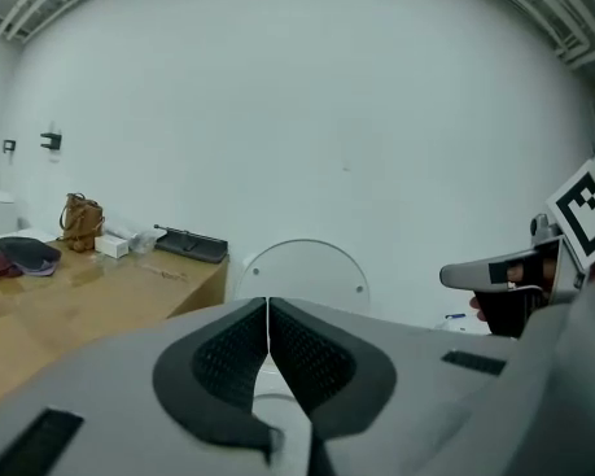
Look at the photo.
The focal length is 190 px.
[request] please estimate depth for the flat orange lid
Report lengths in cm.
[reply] I don't see a flat orange lid.
[request] As seen in the photo, which lies farther from the camera: the raised lid or point (432,285)?
[reply] point (432,285)
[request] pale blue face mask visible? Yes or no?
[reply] no
